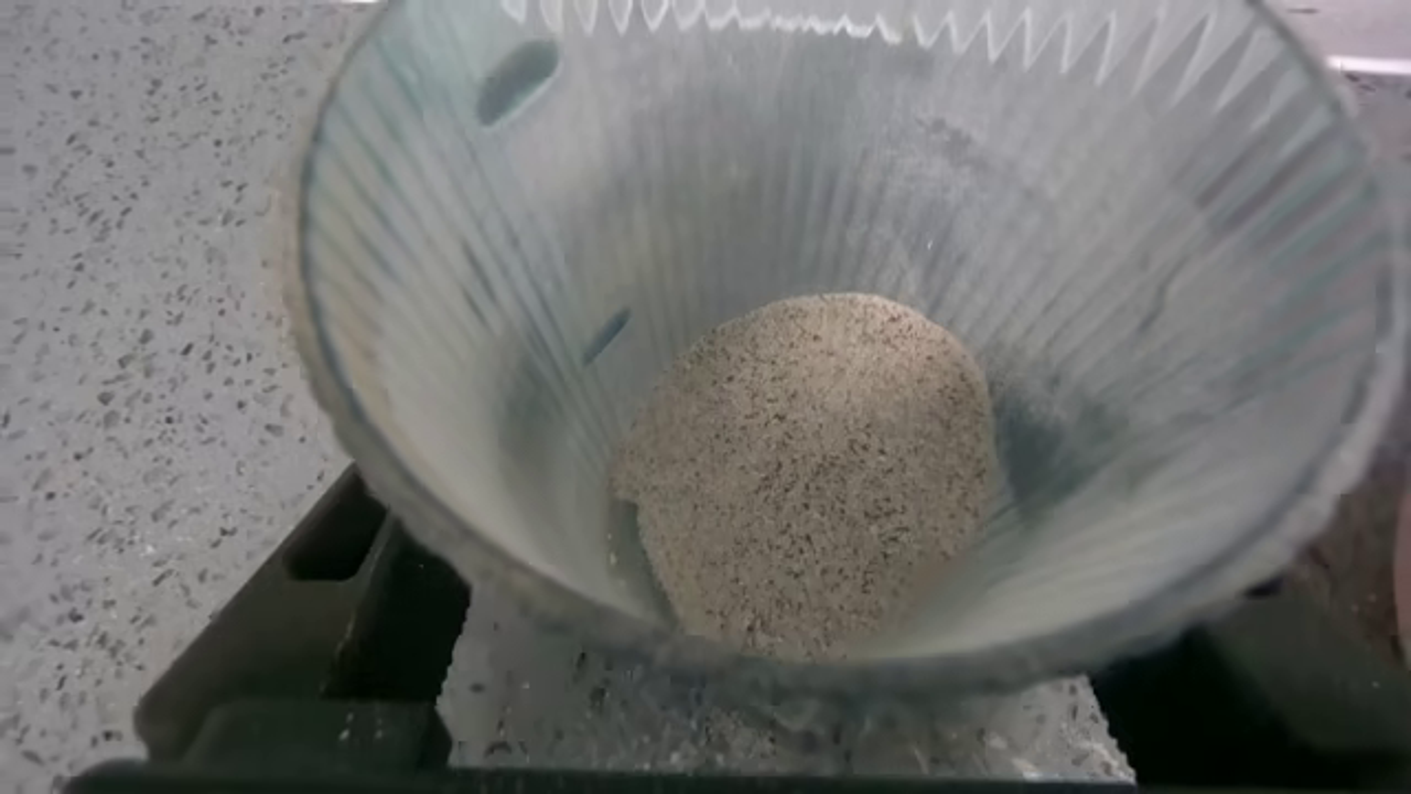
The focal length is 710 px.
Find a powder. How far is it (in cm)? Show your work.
Location: (805, 459)
Endpoints: (655, 574), (973, 363)
Size in pixels = sqrt((973 - 655)^2 + (574 - 363)^2) = 382 px
Real size ≈ 8.4 cm
Depth = focal length * real size / size in pixels = 710 * 8.4 / 382 = 15.6 cm
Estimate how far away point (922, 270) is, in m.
0.16
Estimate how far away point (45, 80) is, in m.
0.22
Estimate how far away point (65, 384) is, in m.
0.17
